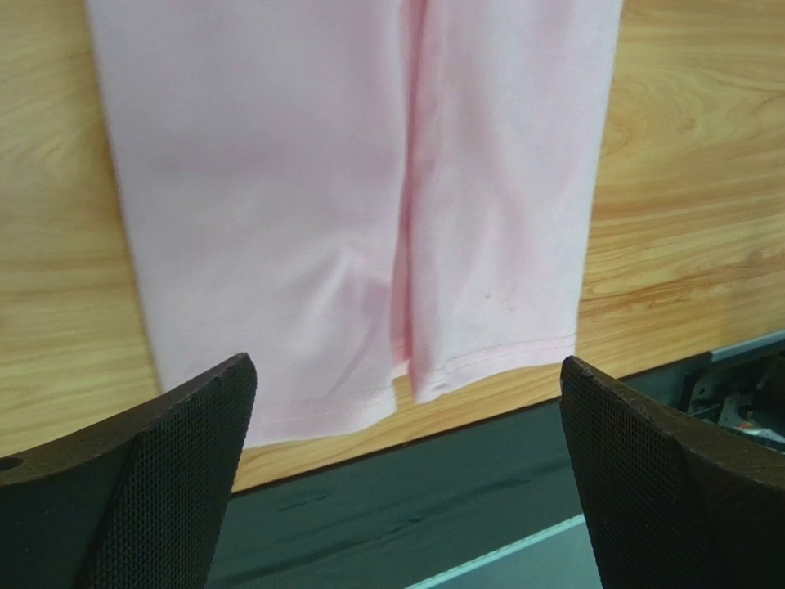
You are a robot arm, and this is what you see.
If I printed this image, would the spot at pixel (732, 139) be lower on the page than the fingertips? No.
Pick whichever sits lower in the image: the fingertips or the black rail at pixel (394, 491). The black rail at pixel (394, 491).
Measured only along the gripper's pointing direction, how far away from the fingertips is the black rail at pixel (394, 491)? 3.4 centimetres.
